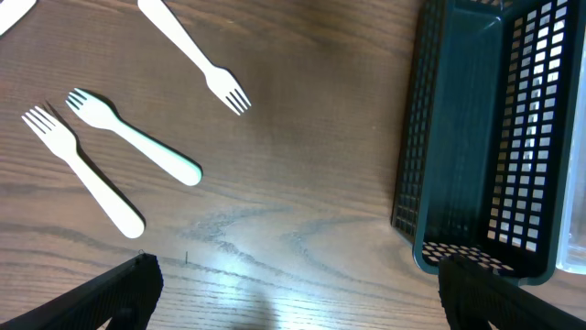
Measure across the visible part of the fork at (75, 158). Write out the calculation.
True size ≈ 16.7 cm
Opposite edges: (32, 109), (141, 233)
Apparent size = √((141 - 32)² + (233 - 109)²) = 165 px
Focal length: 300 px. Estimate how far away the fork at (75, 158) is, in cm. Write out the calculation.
Depth = focal length · true size / apparent size = 300 · 16.7 / 165 = 30.4 cm
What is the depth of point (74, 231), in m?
0.304
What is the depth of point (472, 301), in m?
0.076
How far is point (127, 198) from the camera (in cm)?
30.9
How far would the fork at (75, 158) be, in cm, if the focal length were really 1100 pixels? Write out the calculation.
Depth = focal length · true size / apparent size = 1100 · 16.7 / 165 = 111.3 cm
